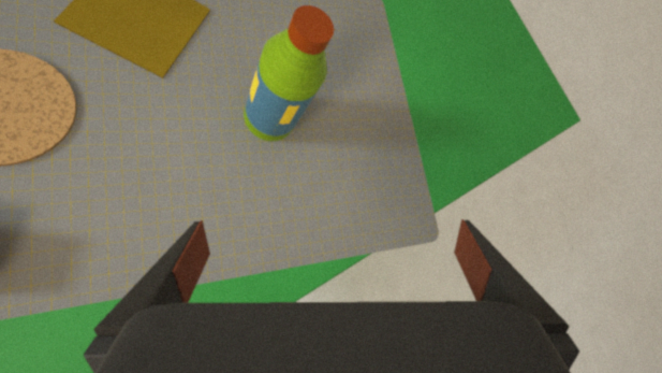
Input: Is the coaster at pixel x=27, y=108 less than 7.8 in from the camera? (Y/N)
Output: N
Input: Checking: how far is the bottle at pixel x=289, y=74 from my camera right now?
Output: roughly 10.1 in
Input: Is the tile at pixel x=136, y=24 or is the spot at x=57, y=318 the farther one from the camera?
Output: the tile at pixel x=136, y=24
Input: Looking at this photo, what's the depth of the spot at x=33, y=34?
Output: roughly 11.9 in
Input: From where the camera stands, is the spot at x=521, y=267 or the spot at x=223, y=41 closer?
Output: the spot at x=223, y=41
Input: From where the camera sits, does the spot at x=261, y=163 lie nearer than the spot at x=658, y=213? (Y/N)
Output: Y
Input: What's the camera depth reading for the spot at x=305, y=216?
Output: roughly 13.8 in
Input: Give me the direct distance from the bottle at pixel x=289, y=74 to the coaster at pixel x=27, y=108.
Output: roughly 8.7 in
